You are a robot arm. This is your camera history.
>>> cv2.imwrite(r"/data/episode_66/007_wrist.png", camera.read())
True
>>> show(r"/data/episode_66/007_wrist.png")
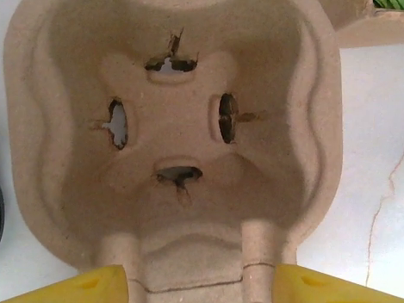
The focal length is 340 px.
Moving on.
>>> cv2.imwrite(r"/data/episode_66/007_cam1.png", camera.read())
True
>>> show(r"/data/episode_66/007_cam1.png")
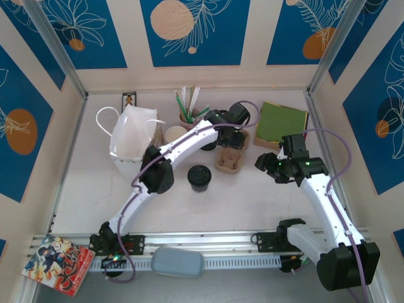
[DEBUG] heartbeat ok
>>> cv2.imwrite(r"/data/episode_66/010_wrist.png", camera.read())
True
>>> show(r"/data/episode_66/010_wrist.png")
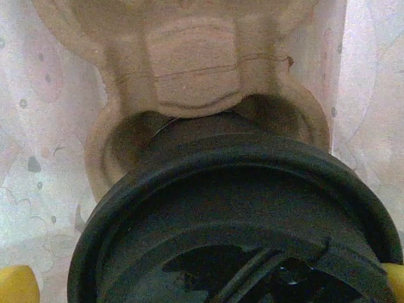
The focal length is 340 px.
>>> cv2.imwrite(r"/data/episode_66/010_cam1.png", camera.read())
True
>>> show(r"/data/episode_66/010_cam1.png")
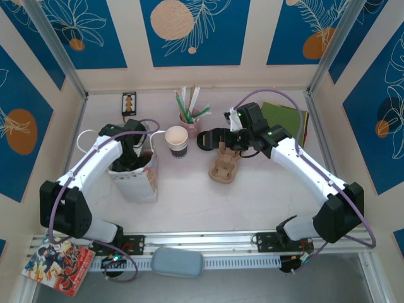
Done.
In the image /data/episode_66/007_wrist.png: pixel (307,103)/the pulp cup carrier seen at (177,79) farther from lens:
The pulp cup carrier seen at (177,79)
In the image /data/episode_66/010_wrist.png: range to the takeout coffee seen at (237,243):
6.9 centimetres
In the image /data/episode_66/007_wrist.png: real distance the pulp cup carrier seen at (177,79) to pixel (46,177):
6.8 centimetres
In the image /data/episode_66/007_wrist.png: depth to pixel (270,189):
12.7 centimetres
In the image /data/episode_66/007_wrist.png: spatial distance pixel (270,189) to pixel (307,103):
3.5 centimetres
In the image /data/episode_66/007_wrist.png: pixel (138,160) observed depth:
14.4 centimetres
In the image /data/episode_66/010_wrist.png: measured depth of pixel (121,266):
7.4 centimetres
